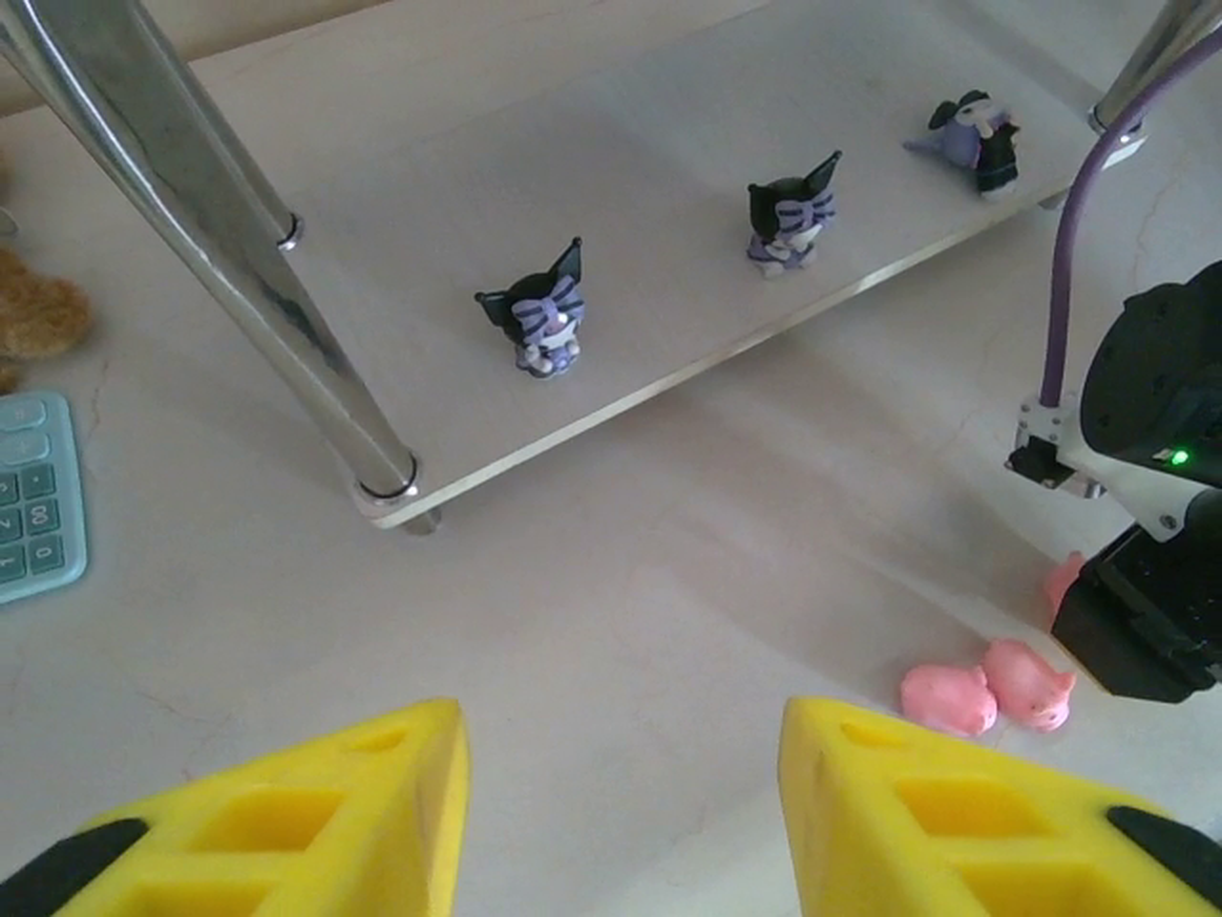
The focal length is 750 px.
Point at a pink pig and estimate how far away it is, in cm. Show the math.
Pixel: (1033, 692)
Edges: (1008, 715), (1042, 658)
Size in the image = sqrt((1042 - 1008)**2 + (715 - 658)**2) = 66 px
True size ~ 3.3 cm
Depth = focal length * true size / size in the image = 750 * 3.3 / 66 = 37.5 cm
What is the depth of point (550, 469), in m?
0.421
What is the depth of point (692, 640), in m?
0.386
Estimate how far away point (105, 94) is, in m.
0.144
